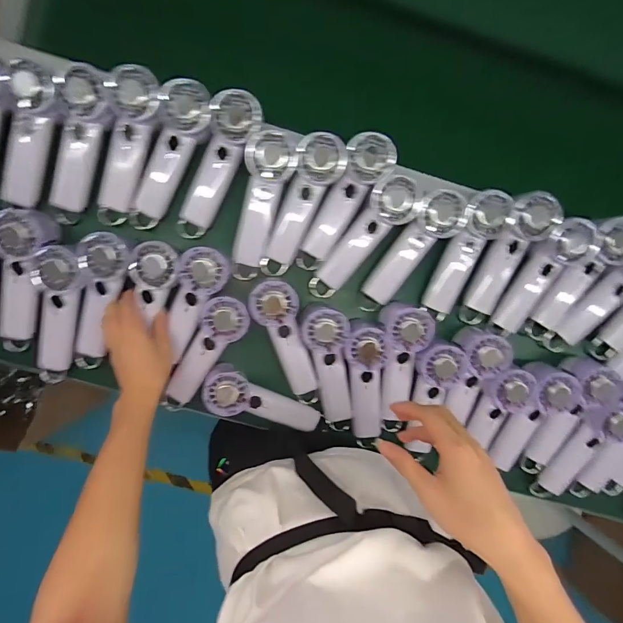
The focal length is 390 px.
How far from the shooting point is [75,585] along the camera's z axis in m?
0.32

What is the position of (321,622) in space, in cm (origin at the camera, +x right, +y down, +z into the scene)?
(0.7, 21.8, 26.1)

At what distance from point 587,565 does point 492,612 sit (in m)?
1.48

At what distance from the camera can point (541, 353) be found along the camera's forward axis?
0.63 meters

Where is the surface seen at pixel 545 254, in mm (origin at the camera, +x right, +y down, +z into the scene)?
(328, -78, 582)

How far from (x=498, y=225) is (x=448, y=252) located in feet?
0.24

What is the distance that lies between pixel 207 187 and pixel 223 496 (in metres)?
0.40

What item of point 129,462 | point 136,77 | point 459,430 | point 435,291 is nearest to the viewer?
point 459,430

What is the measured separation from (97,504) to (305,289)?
37.3 centimetres

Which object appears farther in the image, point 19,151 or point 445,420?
point 19,151

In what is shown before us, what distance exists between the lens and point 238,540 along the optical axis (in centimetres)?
38.5

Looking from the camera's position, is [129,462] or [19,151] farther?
[19,151]

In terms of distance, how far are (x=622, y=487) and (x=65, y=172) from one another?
971 mm

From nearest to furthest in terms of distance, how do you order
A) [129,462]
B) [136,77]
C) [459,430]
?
[459,430] < [129,462] < [136,77]

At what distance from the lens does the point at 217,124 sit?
1.700ft

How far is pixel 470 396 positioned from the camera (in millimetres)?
602

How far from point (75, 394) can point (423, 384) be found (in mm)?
1134

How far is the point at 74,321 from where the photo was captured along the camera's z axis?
541 millimetres

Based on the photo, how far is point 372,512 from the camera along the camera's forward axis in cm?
38.9

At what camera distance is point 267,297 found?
0.53 metres

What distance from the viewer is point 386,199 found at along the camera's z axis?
1.772 feet

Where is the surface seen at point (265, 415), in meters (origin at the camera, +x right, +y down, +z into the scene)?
(-0.068, 0.153, 0.562)

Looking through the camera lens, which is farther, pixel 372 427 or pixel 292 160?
pixel 372 427
